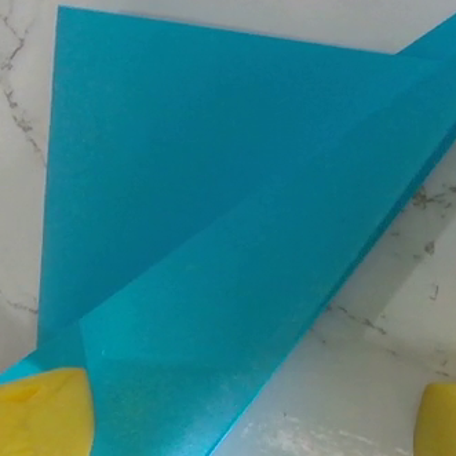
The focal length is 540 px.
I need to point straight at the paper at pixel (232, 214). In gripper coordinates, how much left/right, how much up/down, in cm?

left: 0.6; up: 2.6

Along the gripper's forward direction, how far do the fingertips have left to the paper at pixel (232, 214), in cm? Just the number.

1.9

